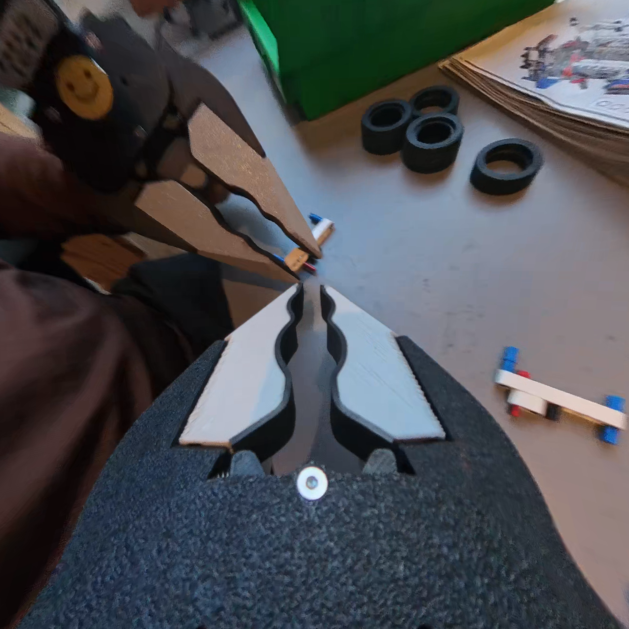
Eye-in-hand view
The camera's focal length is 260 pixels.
Depth to the point at column 593, row 502, please.
(1) 196 millimetres
(2) 126 millimetres
(2) 126 millimetres

Depth to the point at column 361, row 134, please.
(1) 257 millimetres
(2) 172 millimetres
(1) 257 millimetres

Depth to the point at column 510, row 73, please.
(1) 51 millimetres
(2) 136 millimetres
(3) 84 millimetres
(4) 221 millimetres
(4) 221 millimetres

Depth to the point at column 585, row 570, please.
(1) 68 millimetres
(2) 39 millimetres
(3) 119 millimetres
(3) 119 millimetres

